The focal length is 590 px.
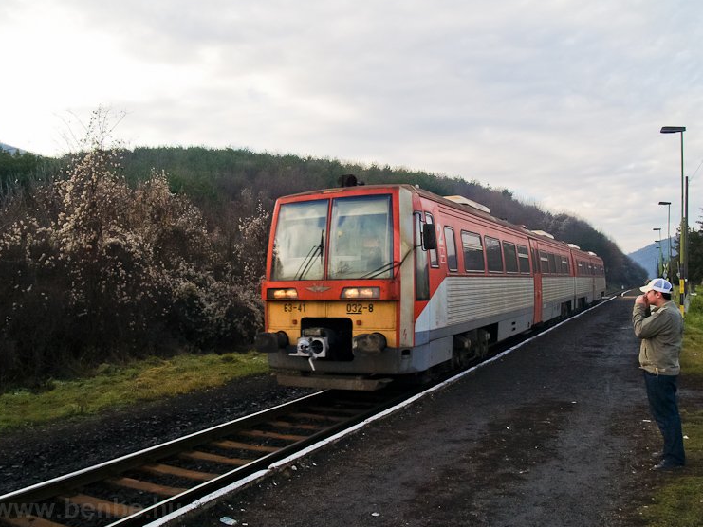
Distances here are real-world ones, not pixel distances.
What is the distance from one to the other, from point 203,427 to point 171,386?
9.59ft

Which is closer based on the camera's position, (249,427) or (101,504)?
(101,504)

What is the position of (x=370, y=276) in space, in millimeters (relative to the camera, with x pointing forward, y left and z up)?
(8423, -271, -182)

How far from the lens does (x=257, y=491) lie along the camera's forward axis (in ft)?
17.0

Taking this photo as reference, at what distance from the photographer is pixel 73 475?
5361mm

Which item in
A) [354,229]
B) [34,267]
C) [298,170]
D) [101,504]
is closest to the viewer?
[101,504]

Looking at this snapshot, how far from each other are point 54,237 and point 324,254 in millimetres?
7112

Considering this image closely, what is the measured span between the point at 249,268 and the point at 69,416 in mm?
9280

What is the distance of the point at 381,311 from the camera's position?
8.28 meters

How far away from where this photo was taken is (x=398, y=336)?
8.16 meters

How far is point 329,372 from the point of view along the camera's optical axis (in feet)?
28.4

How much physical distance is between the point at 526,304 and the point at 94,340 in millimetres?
10703

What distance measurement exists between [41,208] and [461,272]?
9.81m

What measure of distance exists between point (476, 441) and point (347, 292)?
2730 mm

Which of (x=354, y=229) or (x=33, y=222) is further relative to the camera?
(x=33, y=222)

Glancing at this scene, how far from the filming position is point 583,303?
31362 millimetres

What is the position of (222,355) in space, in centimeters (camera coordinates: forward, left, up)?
(1386, 301, -216)

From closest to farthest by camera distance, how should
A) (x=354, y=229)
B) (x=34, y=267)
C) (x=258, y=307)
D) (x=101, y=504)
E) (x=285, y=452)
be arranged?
(x=101, y=504), (x=285, y=452), (x=354, y=229), (x=34, y=267), (x=258, y=307)

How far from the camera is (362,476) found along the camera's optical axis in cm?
564

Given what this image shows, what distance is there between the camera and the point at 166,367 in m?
12.2

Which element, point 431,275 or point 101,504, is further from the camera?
point 431,275

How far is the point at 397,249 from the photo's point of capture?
836 cm

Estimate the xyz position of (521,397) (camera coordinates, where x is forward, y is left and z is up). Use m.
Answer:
(9.26, -2.66, -2.10)
